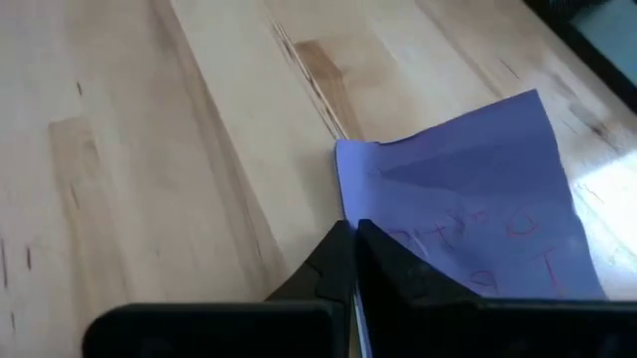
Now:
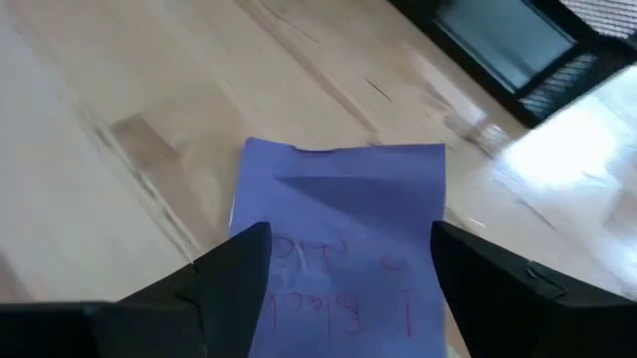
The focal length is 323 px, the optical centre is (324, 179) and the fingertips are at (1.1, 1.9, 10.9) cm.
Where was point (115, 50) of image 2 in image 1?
out of view
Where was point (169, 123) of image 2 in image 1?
[336, 50]
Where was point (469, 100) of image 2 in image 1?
[596, 98]
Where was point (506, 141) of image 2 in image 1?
[634, 143]
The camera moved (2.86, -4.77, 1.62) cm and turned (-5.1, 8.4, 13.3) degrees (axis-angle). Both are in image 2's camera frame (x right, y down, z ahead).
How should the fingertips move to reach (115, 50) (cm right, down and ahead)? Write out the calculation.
Same point in image 1: out of view, so can't triangulate
Estimated depth ≈ 13.2 cm
Right of the camera ≈ -8.7 cm
Down from the camera ≈ -5.4 cm
From the fingertips = (right, down, depth) - fingertips = (-8.7, -5.4, 13.2) - (1.1, 1.9, 10.9) = (-9.8, -7.3, 2.3) cm
If I closed now, would that point be between the fingertips? no
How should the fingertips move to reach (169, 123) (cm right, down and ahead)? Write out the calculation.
Same point in image 1: (336, 50)
Lens distortion: small
With the camera's turn undone = (336, 50) rotated by (5.1, -8.4, -13.3) degrees = (253, 20)
Shift in y = 20 - 123 = -103 px
Pixels from centre = 20 - 179 = -159 px
Depth = (focal length · move down - pixels from centre · move ahead) / shift = (323 · (-4.77) - (-159) · 1.62) / (-103) = (-1540.71 - (-257.58)) / (-103) = -1283.13 / (-103) = 12.5 cm
Right of the camera = (x - centre x) · depth / focal length = (169 - 324) · 12.5 / 323 = -6.0 cm
Down from the camera = (y - centre y) · depth / focal length = (123 - 179) · 12.5 / 323 = -2.2 cm
From the fingertips = (right, down, depth) - fingertips = (-6.0, -2.2, 12.5) - (1.1, 1.9, 10.9) = (-7.1, -4.1, 1.6) cm
If I closed now, would that point be between the fingertips? no
